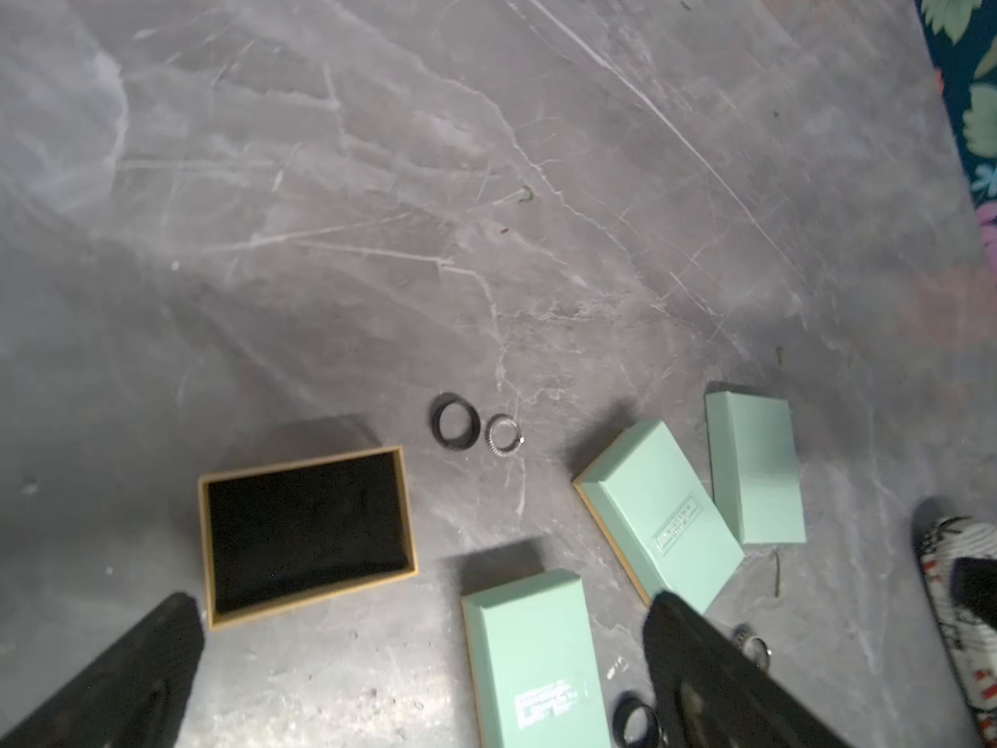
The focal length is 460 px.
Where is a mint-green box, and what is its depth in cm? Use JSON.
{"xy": [642, 491], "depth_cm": 22.0}
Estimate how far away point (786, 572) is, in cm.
27.8
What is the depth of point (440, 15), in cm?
27.4
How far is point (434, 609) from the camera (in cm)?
20.5
